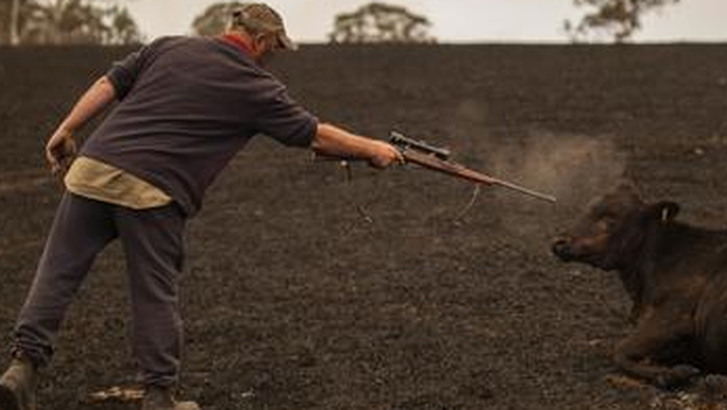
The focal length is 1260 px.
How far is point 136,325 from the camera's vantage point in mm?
7295

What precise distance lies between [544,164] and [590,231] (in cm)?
860

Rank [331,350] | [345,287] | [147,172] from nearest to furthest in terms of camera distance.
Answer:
[147,172] < [331,350] < [345,287]

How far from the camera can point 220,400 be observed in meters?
7.97

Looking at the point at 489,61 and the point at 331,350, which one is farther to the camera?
the point at 489,61

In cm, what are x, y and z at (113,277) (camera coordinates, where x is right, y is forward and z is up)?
(-241, 1248, -69)

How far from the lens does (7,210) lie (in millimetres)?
16096

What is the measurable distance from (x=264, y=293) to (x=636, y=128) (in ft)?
30.4

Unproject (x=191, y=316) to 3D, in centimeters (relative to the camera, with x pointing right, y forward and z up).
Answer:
(-141, 1054, -91)

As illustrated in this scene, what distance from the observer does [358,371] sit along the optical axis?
8.50m

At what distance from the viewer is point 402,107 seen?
21.2 m

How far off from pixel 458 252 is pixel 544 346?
3.59 metres

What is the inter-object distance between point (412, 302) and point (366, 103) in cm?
1150

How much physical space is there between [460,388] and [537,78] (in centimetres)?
1670

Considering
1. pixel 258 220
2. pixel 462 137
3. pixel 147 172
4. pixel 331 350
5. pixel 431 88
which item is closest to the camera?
pixel 147 172

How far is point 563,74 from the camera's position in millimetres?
24424

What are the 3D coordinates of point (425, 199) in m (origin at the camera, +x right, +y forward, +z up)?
(0.76, 15.51, 0.06)

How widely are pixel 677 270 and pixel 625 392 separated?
1053mm

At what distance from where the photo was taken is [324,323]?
10054 mm

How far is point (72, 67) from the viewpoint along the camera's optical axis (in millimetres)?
27114

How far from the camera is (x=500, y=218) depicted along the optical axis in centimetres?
1425

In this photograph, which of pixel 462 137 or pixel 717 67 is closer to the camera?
pixel 462 137
